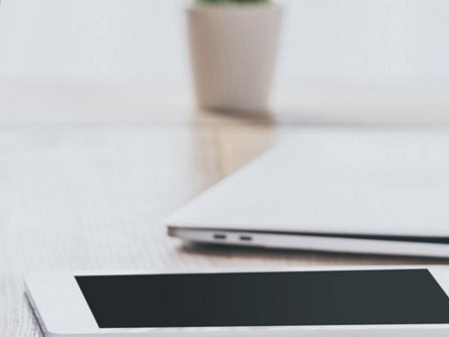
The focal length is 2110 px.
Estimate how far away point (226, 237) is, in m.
1.236
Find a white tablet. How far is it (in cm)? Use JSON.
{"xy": [266, 307], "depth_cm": 111.0}
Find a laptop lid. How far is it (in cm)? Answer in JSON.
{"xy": [415, 185], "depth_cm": 133.3}
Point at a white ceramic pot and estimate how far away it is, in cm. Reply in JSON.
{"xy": [233, 54], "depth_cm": 164.1}
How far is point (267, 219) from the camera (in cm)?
124.9
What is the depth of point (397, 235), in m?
1.228
